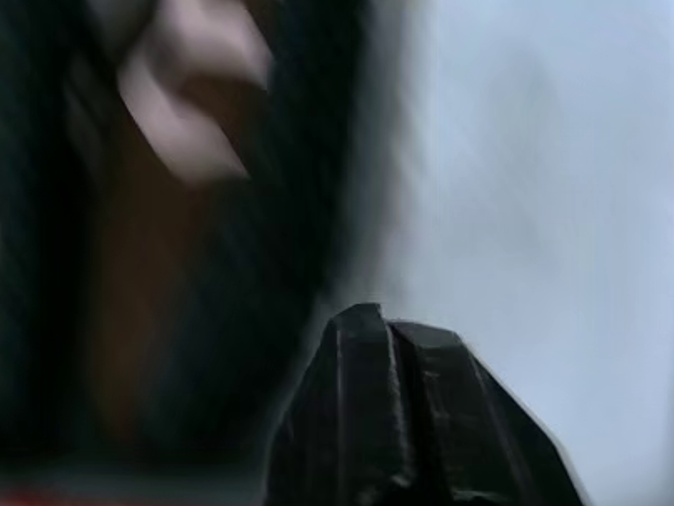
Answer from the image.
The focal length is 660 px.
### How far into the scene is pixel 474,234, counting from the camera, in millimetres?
around 173mm

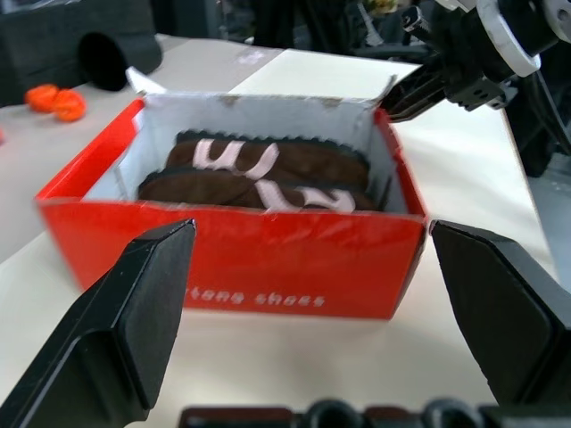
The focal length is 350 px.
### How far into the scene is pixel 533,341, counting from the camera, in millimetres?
around 63mm

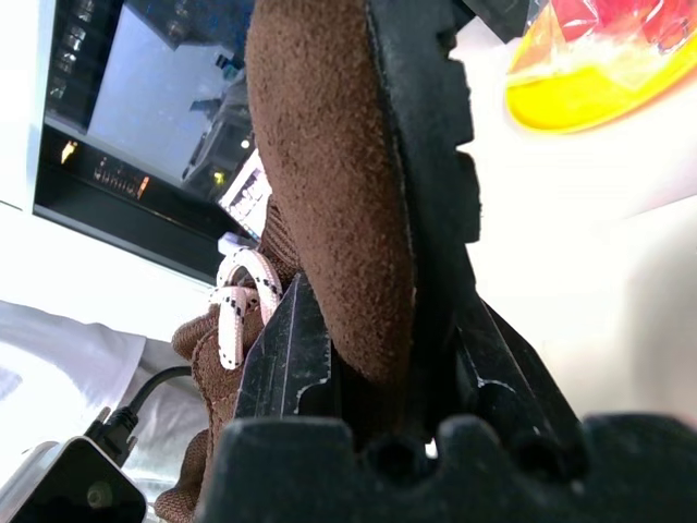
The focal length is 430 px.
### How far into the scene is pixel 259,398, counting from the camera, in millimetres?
around 59mm

